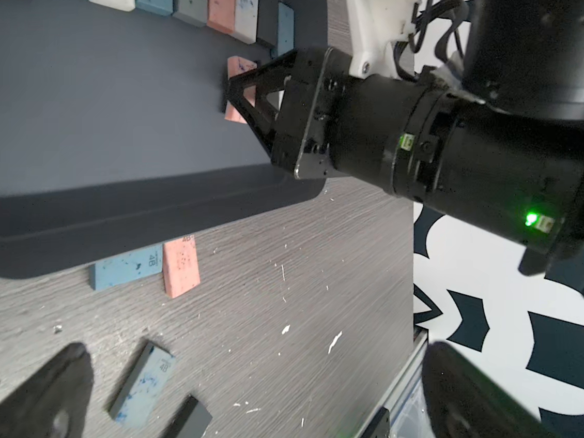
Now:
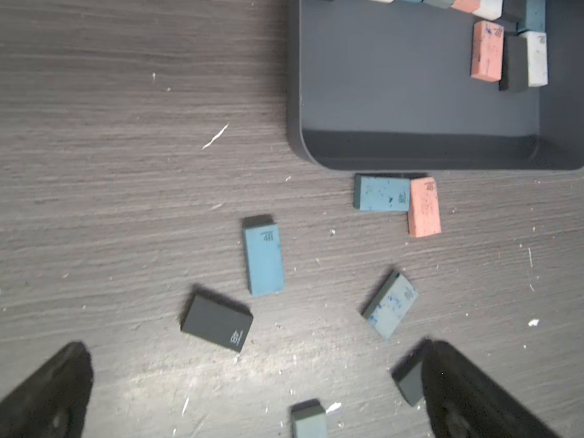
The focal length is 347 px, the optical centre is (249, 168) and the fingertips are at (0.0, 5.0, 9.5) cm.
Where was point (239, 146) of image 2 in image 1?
out of view
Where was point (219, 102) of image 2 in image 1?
out of view
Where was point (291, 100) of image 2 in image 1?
out of view
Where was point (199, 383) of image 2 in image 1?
out of view
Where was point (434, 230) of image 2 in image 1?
[192, 283]
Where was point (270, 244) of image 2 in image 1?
out of view
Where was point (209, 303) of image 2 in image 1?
out of view
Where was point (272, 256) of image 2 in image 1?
out of view
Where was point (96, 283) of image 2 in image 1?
out of view
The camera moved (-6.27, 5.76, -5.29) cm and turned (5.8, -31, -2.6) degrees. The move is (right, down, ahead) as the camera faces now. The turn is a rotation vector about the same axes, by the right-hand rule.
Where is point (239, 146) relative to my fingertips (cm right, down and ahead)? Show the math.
Match in image 1: out of view, so can't triangulate
Estimated depth ≈ 25.1 cm
Right of the camera = (x - centre x) × depth / focal length = (239 - 249) × 25.1 / 347 = -0.7 cm
Down from the camera = (y - centre y) × depth / focal length = (146 - 168) × 25.1 / 347 = -1.6 cm
Offset = (right, down, depth) - fingertips = (-0.7, -1.6, 25.1) - (0.0, 5.0, 9.5) = (-0.7, -6.6, 15.6) cm
Would the fingertips close on that exact spot? no
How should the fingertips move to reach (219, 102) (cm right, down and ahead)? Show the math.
Match in image 1: out of view, so can't triangulate
Estimated depth ≈ 24.7 cm
Right of the camera ≈ -2.1 cm
Down from the camera ≈ -4.4 cm
Offset = (right, down, depth) - fingertips = (-2.1, -4.4, 24.7) - (0.0, 5.0, 9.5) = (-2.1, -9.4, 15.2) cm
Would the fingertips close on that exact spot? no
